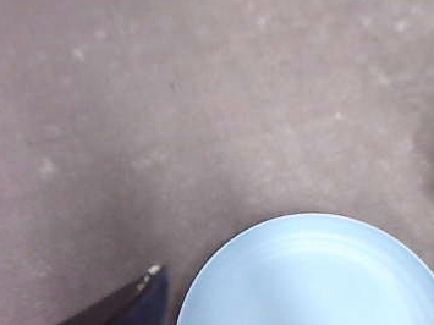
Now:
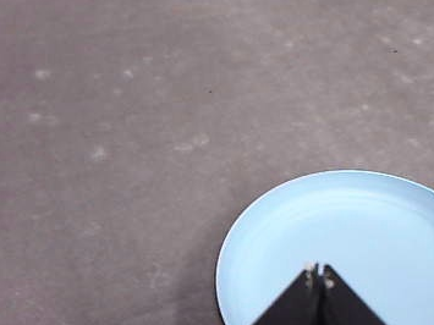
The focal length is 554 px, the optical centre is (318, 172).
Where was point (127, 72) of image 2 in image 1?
[78, 53]
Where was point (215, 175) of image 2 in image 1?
[175, 201]
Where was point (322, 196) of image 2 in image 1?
[286, 238]
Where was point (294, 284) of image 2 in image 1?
on the gripper
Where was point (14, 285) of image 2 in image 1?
out of view
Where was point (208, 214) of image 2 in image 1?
[166, 252]
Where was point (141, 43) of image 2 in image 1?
[93, 10]
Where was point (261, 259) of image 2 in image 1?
[220, 314]
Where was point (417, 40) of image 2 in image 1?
[399, 25]
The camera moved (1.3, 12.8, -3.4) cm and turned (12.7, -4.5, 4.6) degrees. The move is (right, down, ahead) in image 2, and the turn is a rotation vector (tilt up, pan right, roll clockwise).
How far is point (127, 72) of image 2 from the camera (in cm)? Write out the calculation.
Match in image 1: (78, 53)
Lens distortion: small
With the camera's turn undone = (78, 53) rotated by (-12.7, 4.5, -4.6) degrees = (129, 196)
Parallax in y = 196 - 72 = 124 px
Pixels from centre = 196 - 172 = 24 px
Depth = (focal length * move down - pixels from centre * move ahead) / parallax = (554 * 12.8 - 24 * (-3.4)) / 124 = (7091.2 - (-81.6)) / 124 = 7172.8 / 124 = 57.8 cm
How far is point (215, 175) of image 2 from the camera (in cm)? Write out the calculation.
Match in image 1: (175, 201)
Lens distortion: small
With the camera's turn undone = (175, 201) rotated by (-12.7, 4.5, -4.6) degrees = (224, 336)
Parallax in y = 336 - 175 = 161 px
Pixels from centre = 336 - 172 = 164 px
Depth = (focal length * move down - pixels from centre * move ahead) / parallax = (554 * 12.8 - 164 * (-3.4)) / 161 = (7091.2 - (-557.6)) / 161 = 7648.8 / 161 = 47.5 cm
